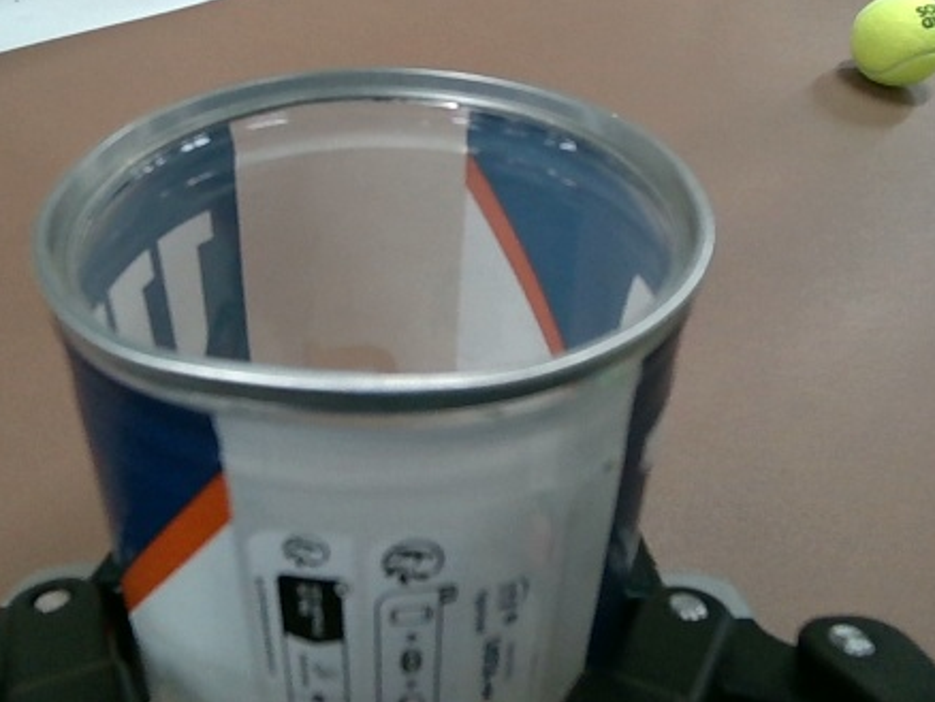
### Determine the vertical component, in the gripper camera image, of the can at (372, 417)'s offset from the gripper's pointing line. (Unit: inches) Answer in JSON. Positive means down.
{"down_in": -2.1}

